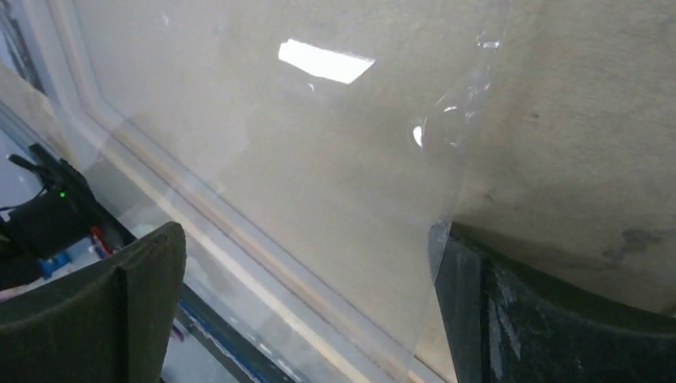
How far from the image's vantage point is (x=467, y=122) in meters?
0.125

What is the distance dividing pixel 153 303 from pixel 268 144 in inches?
3.70

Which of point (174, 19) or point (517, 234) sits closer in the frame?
point (517, 234)

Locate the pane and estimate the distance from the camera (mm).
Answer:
(280, 134), 184 mm

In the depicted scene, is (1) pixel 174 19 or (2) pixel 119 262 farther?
(1) pixel 174 19

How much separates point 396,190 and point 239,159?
0.091 m

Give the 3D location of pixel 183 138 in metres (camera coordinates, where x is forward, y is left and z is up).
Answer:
(0.243, 0.085, 0.029)

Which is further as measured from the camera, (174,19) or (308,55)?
(174,19)

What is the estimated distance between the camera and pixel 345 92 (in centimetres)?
14.7

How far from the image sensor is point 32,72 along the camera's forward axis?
0.346 meters

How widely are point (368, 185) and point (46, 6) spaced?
240mm

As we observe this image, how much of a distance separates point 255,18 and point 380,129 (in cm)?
5.9

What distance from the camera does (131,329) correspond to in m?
0.101

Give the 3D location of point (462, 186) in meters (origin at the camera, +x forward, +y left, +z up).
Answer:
(0.138, -0.037, 0.002)

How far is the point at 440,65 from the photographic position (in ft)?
0.395

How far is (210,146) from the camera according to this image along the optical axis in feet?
0.749

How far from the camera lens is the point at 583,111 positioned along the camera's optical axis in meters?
0.104

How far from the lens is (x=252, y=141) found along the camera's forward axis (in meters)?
0.199
